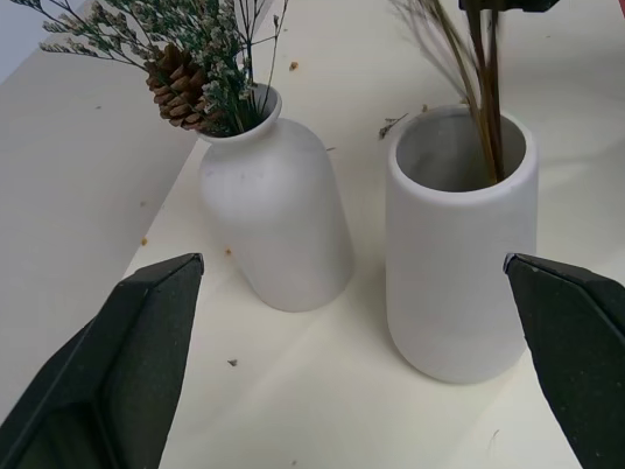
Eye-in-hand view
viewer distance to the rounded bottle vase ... 9.1 inches
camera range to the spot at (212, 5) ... 6.6 inches
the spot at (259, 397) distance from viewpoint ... 10.2 inches
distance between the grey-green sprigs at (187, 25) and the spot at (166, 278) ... 4.9 inches
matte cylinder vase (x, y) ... (461, 246)
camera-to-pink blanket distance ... no pink blanket in this image
